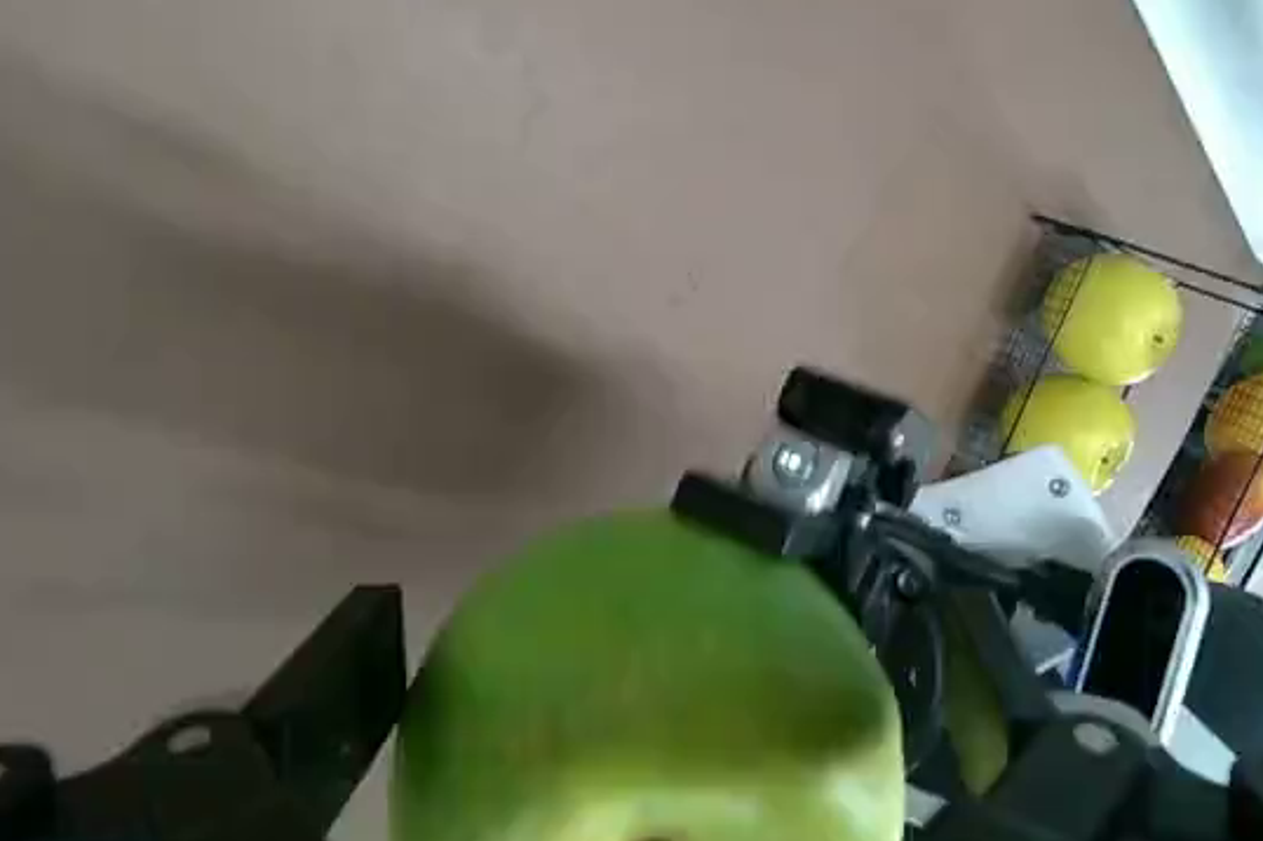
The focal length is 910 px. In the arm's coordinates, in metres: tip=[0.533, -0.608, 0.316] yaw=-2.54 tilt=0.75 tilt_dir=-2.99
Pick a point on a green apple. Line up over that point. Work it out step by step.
Green apple: pixel (649, 689)
Going straight down, the gripper lands at: (681, 599)
Offset right in the picture: about -0.020 m
Offset up in the picture: about 0.011 m (measured in the arm's xy plane; from this camera angle, the point appears below the landing spot)
Picture right, in the arm's axes = (cos(yaw), sin(yaw)) = (cos(-2.54), sin(-2.54)) = (-0.824, -0.566)
Picture up, in the arm's axes = (-sin(yaw), cos(yaw)) = (0.566, -0.824)
Move = offset right * picture right + offset up * picture up = -0.020 * (-0.824, -0.566) + 0.011 * (0.566, -0.824) = (0.023, 0.002) m
New position = tip + move = (0.533, -0.608) + (0.023, 0.002) = (0.556, -0.606) m
Distance to move = sqrt(0.023^2 + 0.002^2) = 0.023 m
Already lined up (within 0.02 m)? 0.023 >= 0.02, so no
